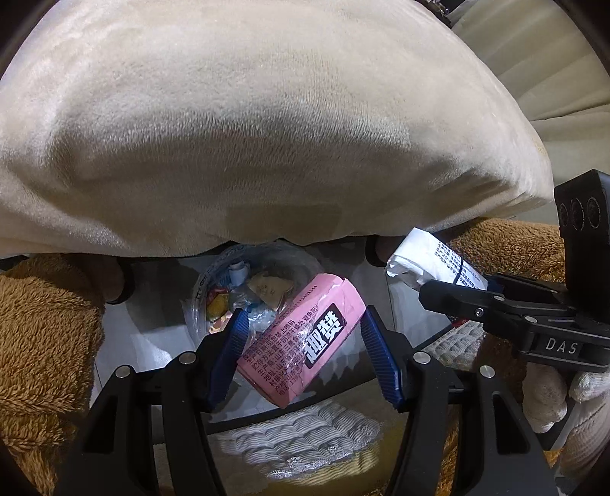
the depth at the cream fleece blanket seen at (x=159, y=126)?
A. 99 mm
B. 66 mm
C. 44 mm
B. 66 mm
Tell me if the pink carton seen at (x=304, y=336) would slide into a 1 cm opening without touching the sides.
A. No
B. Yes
A. No
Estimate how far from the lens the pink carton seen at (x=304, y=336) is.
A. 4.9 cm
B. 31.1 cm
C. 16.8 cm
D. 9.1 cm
D. 9.1 cm
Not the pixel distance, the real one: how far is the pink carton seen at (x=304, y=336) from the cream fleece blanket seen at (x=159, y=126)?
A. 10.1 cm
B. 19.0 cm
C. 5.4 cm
A. 10.1 cm
